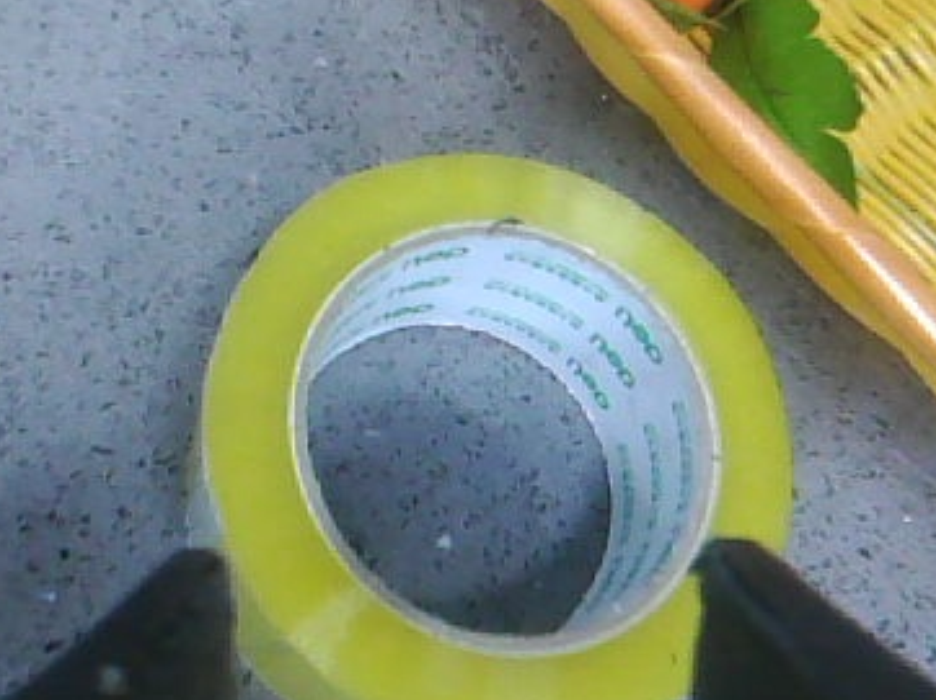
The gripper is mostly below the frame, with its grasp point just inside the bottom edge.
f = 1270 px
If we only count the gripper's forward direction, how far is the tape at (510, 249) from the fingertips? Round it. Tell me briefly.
6in forward.
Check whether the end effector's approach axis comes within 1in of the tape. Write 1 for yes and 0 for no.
1
